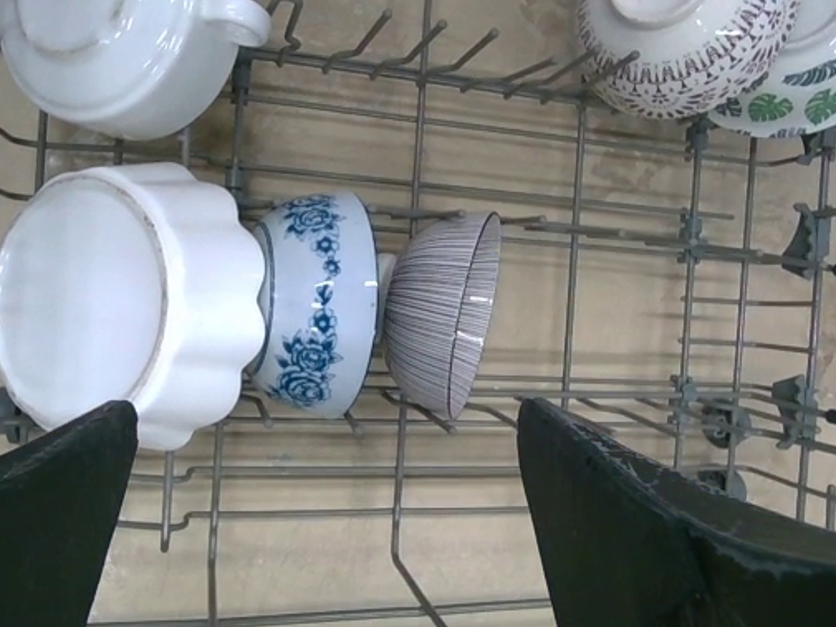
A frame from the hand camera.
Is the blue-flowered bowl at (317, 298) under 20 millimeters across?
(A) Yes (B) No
B
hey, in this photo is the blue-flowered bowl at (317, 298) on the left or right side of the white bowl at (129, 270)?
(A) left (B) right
B
